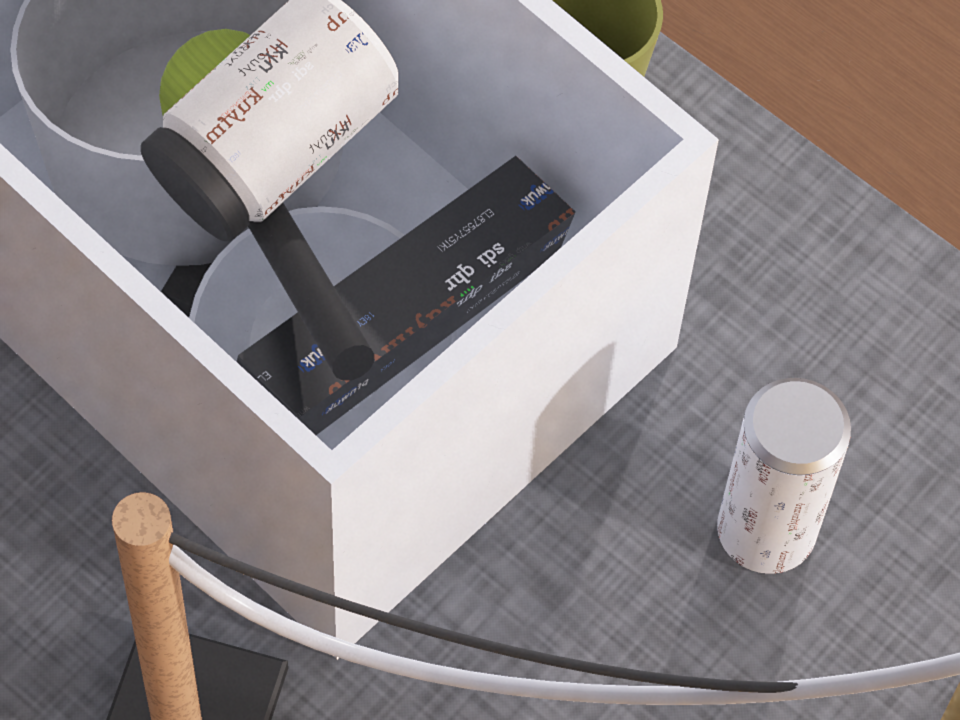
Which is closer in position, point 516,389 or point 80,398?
point 516,389

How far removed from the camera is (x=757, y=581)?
5.075 feet

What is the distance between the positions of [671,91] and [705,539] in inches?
11.04

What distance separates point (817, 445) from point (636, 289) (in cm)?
12.4

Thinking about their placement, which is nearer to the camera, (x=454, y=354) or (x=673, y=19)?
(x=454, y=354)

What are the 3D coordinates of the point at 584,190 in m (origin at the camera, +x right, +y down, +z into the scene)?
(0.055, -0.089, 1.534)

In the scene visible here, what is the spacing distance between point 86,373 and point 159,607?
25.0 cm

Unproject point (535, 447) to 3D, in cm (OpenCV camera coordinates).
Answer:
(2.9, 4.6, 153.2)

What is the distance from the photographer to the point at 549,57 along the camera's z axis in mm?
1461

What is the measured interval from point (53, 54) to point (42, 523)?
0.26 m

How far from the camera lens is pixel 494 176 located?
1526mm

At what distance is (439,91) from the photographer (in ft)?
5.21

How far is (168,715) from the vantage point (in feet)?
4.64

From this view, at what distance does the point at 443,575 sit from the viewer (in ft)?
5.06

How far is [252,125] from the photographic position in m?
1.42

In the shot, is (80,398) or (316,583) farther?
(80,398)

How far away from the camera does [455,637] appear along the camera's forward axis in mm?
1253
